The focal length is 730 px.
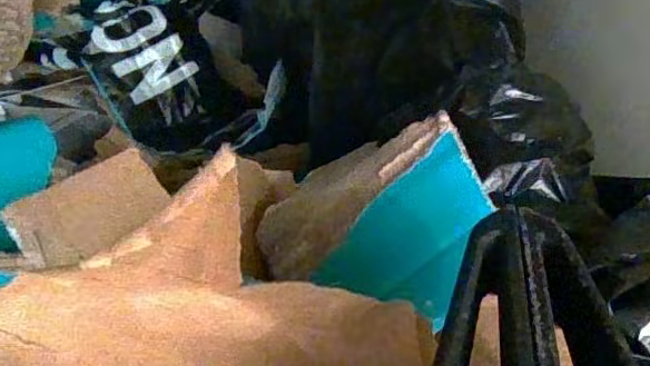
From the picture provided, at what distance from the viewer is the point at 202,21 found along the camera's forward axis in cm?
41.1

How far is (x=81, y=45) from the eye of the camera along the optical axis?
0.39 m

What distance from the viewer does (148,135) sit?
379mm

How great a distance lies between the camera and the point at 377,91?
256 millimetres

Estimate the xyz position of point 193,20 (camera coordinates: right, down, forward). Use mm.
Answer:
(-66, -84, 408)

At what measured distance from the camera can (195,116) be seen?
1.279 ft

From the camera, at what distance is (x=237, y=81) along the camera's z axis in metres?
0.41

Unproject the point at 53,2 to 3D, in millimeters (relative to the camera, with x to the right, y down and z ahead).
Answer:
(-133, -89, 405)

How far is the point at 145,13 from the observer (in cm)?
38.9

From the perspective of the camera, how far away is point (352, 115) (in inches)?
10.73

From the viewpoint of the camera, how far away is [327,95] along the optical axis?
0.28 meters
